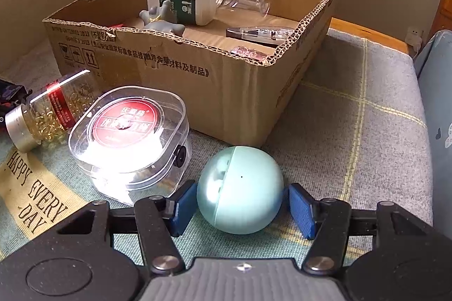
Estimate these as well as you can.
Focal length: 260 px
When passing the capsule bottle near <47, 110> over to the teal ball, does the object travel leftward in the photo?
[A] no [B] yes
[A]
Packing a shelf left to right in the order shown in the photo, does the teal ball go in after or before the capsule bottle near <47, 110>?
[A] before [B] after
[B]
If this photo were flipped upside down, would the capsule bottle near <47, 110> appear below the teal ball?
[A] yes [B] no
[A]
